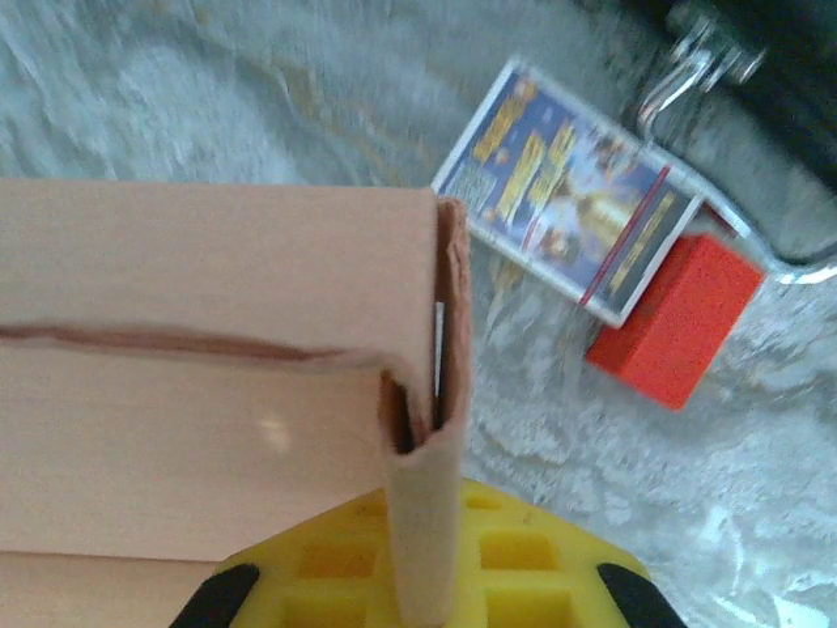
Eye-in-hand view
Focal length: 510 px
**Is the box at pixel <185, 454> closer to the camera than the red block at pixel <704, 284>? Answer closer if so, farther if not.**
Closer

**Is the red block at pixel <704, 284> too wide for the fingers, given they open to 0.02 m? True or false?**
True

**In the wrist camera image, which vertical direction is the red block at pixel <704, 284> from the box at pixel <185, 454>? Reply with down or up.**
Up

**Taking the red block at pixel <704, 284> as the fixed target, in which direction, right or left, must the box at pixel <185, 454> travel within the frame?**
Right

